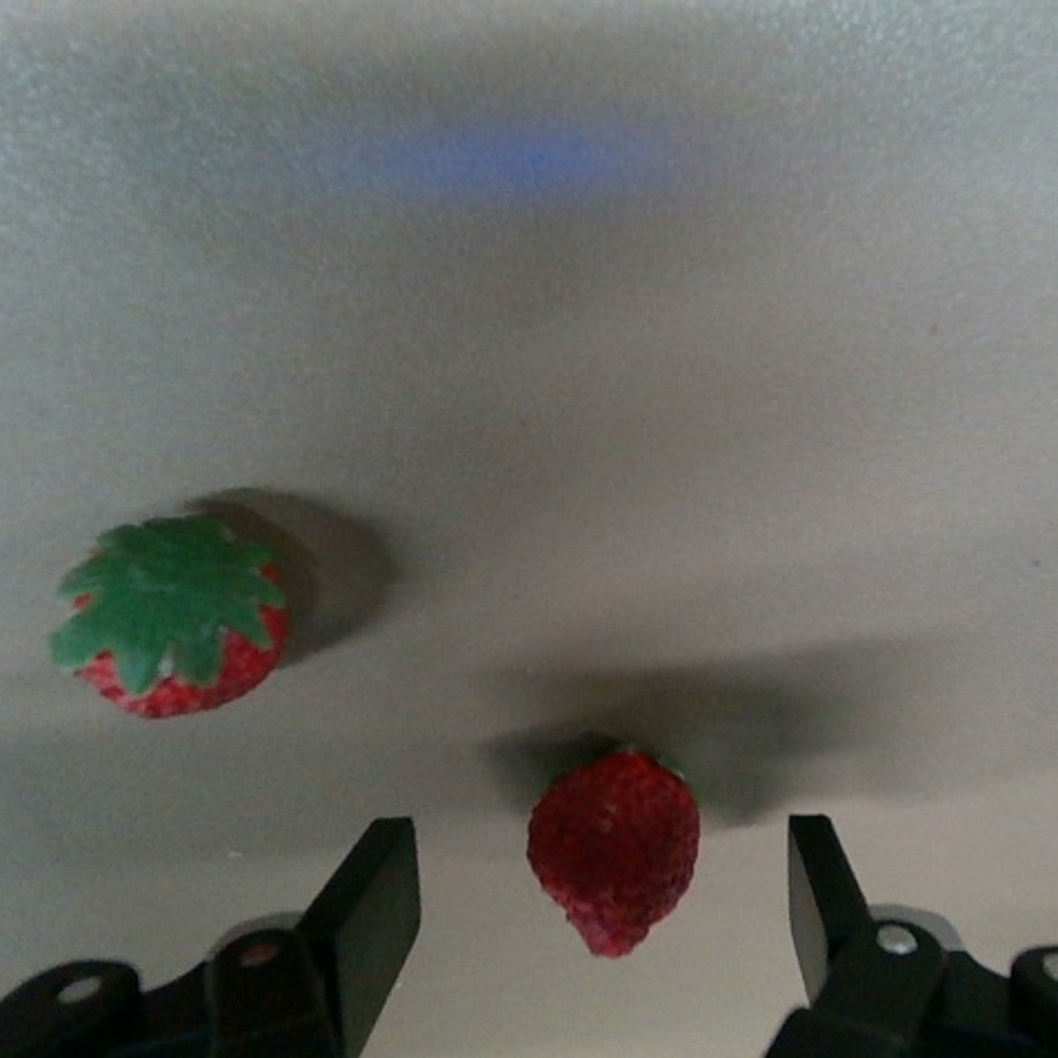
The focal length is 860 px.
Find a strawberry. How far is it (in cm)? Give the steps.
Position in the image: (612, 850)
Edges: (565, 771), (672, 910)
Apparent span = √((672 - 565)² + (910 - 771)²) = 175 px
Real span ≈ 3.1 cm
Distance = focal length × real span / apparent span = 860 × 3.1 / 175 = 15.2 cm
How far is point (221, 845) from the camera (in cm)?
17.9
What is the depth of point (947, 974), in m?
0.110
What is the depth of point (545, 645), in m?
0.154
